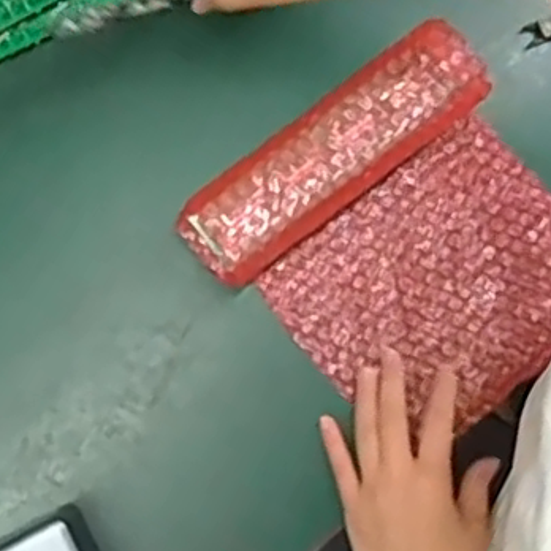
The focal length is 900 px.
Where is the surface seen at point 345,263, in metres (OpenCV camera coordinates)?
(0.048, -0.008, 0.615)

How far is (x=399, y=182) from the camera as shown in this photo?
0.621 metres

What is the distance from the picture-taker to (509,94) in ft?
2.140

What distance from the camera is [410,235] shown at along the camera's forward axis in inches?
24.35

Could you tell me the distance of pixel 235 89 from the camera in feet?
2.088

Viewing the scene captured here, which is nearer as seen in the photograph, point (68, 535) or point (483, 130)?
point (68, 535)

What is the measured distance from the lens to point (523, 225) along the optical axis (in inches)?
24.28

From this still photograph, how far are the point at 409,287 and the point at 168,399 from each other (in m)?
0.178

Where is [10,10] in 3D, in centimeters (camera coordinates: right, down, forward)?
(-18.2, -18.2, 60.0)

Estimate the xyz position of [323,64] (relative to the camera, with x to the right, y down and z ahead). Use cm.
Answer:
(3.5, -15.2, 64.0)

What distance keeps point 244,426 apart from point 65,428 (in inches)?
4.64

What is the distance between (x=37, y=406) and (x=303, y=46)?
1.015 feet

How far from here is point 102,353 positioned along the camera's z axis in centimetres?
60.5

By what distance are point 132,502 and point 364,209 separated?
0.248 meters

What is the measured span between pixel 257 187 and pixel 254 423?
165mm

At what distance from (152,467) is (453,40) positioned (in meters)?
0.335

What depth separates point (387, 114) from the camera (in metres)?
0.551

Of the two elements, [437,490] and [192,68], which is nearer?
[437,490]

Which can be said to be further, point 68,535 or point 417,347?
point 417,347

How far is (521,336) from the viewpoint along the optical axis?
24.18 inches

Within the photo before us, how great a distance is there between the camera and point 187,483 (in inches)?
23.67
